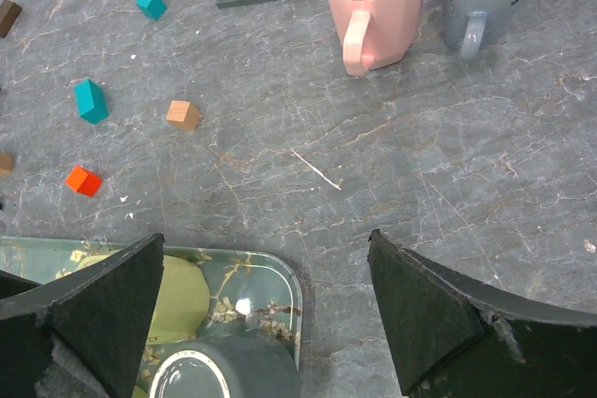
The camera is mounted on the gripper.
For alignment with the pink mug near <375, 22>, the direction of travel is right.
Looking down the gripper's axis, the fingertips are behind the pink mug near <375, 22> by 21 cm.
